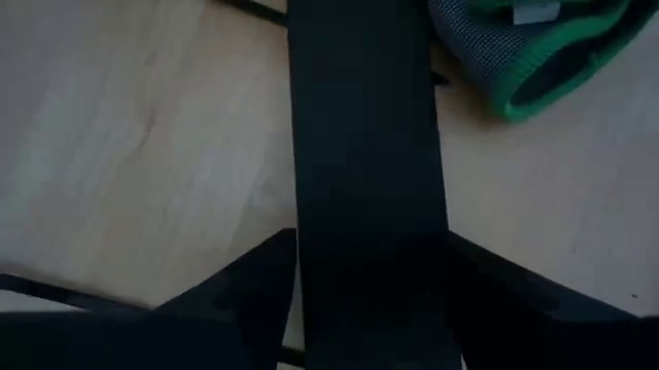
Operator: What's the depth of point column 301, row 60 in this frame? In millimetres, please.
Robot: It's roughly 132 mm from the lens.
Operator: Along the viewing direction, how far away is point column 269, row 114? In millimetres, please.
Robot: The camera is 135 mm from point column 269, row 114.
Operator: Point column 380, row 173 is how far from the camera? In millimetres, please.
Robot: About 126 mm from the camera.
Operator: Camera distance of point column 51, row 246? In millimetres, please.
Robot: 127 mm or so.
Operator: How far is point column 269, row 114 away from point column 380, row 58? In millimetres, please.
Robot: That's roughly 50 mm.
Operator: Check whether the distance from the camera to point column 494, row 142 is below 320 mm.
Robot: yes
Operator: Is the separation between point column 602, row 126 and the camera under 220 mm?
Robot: yes
